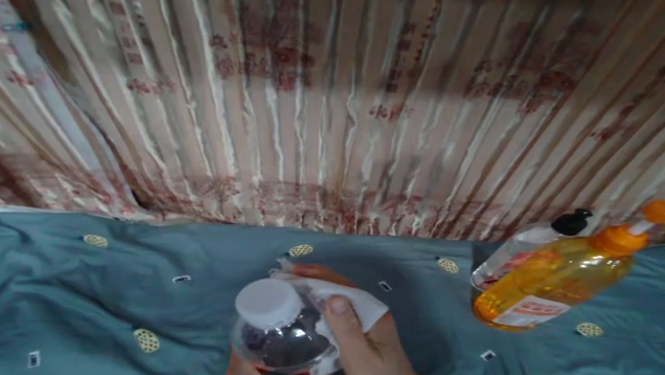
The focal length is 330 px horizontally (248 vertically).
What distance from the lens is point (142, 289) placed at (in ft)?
1.42

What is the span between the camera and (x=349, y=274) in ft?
1.64

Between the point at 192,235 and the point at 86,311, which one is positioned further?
the point at 192,235

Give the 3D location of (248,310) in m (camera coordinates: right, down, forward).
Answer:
(-0.053, 0.103, 0.195)

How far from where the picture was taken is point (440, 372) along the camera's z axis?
355 millimetres

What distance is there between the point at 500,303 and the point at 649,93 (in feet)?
2.67

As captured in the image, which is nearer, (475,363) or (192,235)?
(475,363)

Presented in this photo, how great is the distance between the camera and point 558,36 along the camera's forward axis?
750mm

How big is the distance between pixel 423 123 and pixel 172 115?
0.65 meters

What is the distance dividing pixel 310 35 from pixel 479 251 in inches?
26.67

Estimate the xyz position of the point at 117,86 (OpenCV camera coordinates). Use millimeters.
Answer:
(-492, -294, 843)

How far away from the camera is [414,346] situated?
1.262 feet

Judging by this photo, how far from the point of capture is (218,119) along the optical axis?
94.3 cm

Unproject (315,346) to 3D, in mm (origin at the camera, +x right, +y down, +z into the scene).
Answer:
(-13, 157, 224)

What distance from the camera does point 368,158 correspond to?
99.2 centimetres

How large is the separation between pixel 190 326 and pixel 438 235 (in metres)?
0.86

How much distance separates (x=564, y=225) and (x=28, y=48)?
106.7 centimetres

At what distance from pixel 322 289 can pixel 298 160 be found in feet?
2.63

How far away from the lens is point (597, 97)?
0.84 metres

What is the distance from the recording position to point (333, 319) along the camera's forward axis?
0.21 metres
